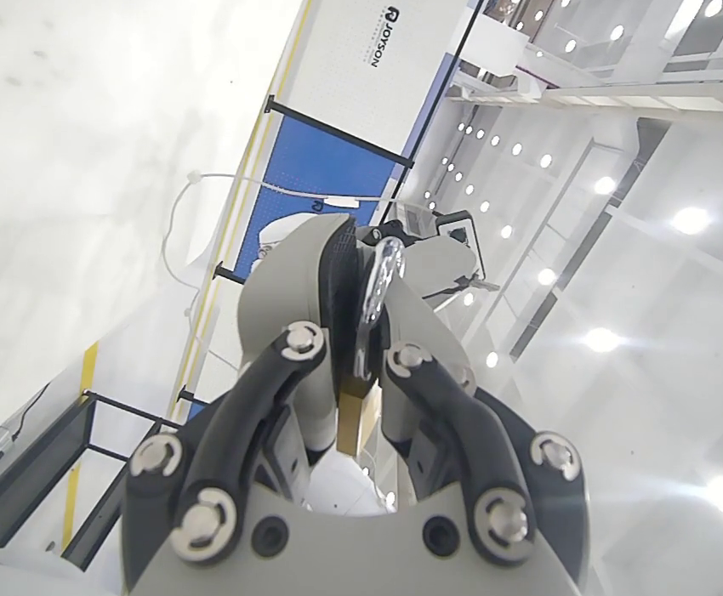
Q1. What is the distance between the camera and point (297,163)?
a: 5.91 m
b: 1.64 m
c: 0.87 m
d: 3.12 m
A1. d: 3.12 m

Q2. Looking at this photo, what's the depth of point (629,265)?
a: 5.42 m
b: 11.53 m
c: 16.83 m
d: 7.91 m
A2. d: 7.91 m

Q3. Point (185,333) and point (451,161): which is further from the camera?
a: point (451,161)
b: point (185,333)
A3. a: point (451,161)

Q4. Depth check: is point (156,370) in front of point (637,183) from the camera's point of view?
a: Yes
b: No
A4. a: Yes

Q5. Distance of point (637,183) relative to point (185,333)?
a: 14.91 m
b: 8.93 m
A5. b: 8.93 m

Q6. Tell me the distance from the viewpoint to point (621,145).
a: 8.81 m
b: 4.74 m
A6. a: 8.81 m

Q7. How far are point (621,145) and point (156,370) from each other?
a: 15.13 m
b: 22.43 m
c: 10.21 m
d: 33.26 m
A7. c: 10.21 m

